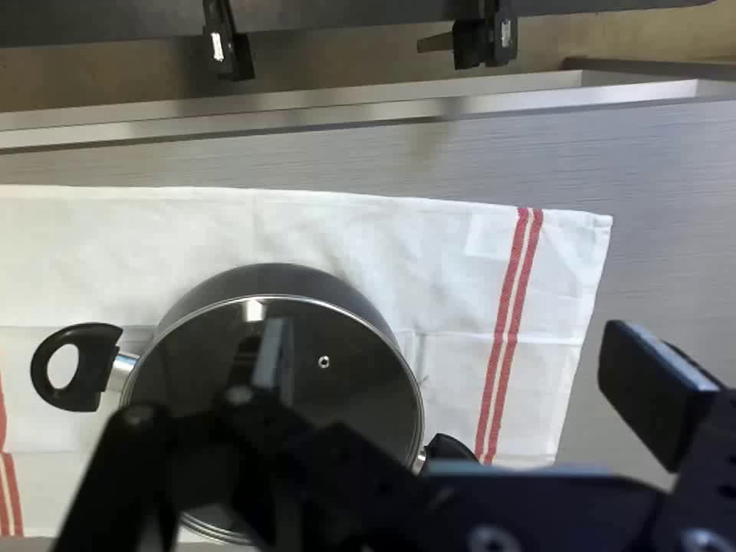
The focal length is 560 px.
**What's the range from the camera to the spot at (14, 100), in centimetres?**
The depth of the spot at (14, 100) is 130.5 cm.

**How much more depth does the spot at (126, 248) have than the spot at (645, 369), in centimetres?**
The depth gap between the spot at (645, 369) and the farther spot at (126, 248) is 37.1 cm.

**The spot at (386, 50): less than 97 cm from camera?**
no

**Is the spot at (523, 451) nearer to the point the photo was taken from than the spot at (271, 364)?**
no

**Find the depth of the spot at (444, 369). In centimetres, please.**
From the viewpoint of this photo, the spot at (444, 369) is 59.2 cm away.

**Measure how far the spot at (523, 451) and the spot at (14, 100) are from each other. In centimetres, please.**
The direct distance between the spot at (523, 451) and the spot at (14, 100) works out to 136.4 cm.

